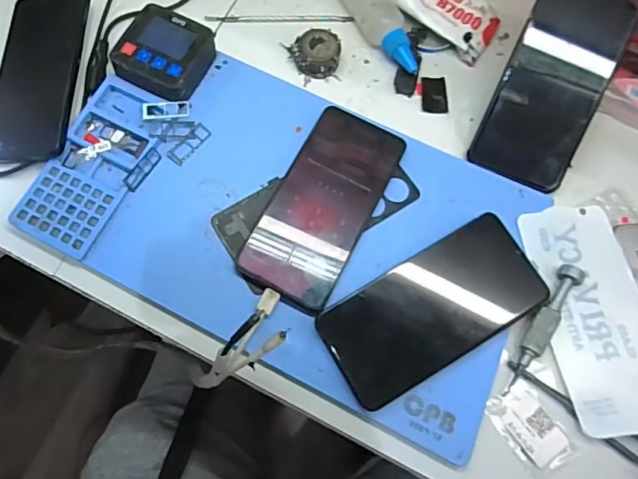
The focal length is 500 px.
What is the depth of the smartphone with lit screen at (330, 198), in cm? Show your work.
Edge pixels: (368, 121), (275, 291)
Actual size across the line of sight ≈ 15.4 cm
Size in the image = √((368 - 275)² + (291 - 121)²) = 194 px
Distance from the camera = focal length · actual size / size in the image = 500 · 15.4 / 194 = 39.7 cm
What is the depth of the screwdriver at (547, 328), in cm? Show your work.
Edge pixels: (575, 266), (507, 391)
Actual size across the line of sight ≈ 10.5 cm
Size in the image = √((575 - 507)² + (391 - 266)²) = 142 px
Distance from the camera = focal length · actual size / size in the image = 500 · 10.5 / 142 = 37.0 cm
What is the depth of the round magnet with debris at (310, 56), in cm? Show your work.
Edge pixels: (287, 50), (341, 50)
Actual size across the line of sight ≈ 4.9 cm
Size in the image = 341 - 287 = 54 px
Distance from the camera = focal length · actual size / size in the image = 500 · 4.9 / 54 = 45.4 cm
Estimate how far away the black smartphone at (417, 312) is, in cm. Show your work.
Edge pixels: (337, 367), (523, 252)
Actual size across the line of sight ≈ 16.1 cm
Size in the image = √((523 - 337)² + (367 - 252)²) = 219 px
Distance from the camera = focal length · actual size / size in the image = 500 · 16.1 / 219 = 36.8 cm
